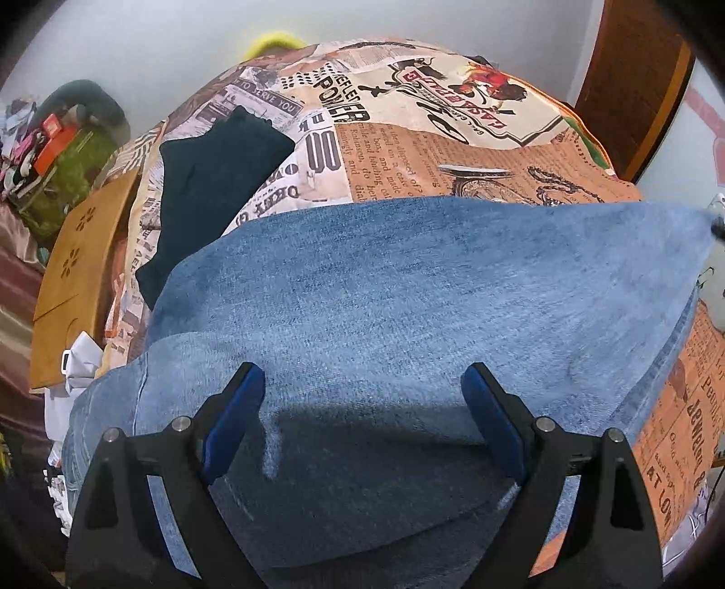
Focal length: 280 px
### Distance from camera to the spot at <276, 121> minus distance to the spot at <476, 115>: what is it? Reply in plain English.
It's 8.2 cm deeper.

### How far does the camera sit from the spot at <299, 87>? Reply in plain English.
Close to 44.5 cm.

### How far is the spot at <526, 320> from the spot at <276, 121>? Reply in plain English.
Around 53.1 cm.

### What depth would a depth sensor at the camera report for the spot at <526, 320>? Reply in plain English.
I'd estimate 14.3 cm.

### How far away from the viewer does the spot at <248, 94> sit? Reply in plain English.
It's about 44.4 cm away.

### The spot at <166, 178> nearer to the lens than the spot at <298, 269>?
No.

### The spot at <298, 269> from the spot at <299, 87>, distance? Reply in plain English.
Straight line: 49.9 cm.

